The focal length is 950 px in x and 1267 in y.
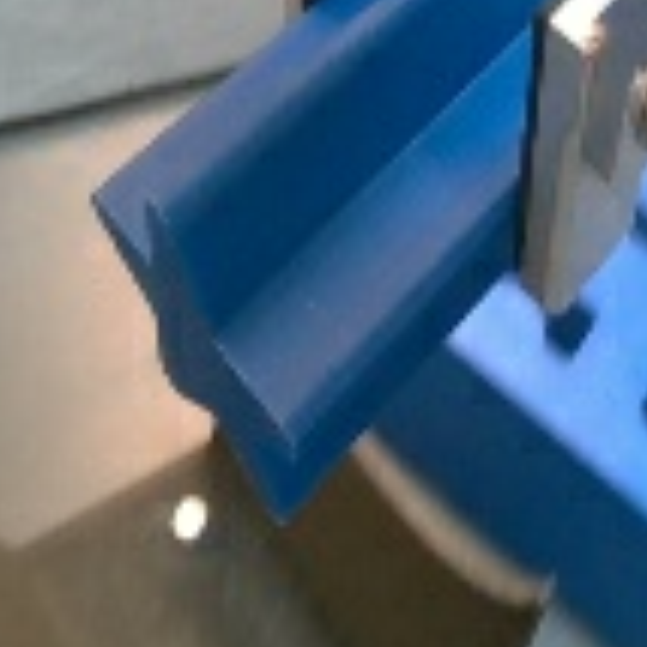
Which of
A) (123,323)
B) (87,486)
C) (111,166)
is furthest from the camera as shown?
(111,166)

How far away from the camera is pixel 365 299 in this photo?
4.86 inches

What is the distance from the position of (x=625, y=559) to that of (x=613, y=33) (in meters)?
0.220

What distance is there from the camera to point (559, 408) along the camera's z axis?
306 mm

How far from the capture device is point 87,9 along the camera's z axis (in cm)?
42.3

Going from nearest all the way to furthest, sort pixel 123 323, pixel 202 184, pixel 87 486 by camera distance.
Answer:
pixel 202 184 < pixel 87 486 < pixel 123 323

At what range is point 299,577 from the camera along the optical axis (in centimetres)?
29.8

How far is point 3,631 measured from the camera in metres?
0.241

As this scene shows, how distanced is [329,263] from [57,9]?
0.323 m

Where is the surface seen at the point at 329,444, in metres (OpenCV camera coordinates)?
(0.001, 0.012, 0.121)

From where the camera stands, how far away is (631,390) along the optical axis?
1.051 feet

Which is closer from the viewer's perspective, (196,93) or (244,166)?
(244,166)

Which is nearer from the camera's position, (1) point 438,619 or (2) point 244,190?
(2) point 244,190

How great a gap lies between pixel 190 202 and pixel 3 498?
206 mm

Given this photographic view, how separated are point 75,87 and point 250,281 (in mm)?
314

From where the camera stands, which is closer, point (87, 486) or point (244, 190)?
point (244, 190)

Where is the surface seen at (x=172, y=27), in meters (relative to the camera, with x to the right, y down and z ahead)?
(-0.070, -0.104, 0.446)

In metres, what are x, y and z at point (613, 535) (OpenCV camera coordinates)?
(0.094, 0.051, 0.299)

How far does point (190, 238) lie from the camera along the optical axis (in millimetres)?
120

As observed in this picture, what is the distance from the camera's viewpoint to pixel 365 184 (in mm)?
135

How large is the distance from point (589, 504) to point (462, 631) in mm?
74

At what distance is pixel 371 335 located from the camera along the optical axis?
0.120m

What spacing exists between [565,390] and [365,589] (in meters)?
0.088
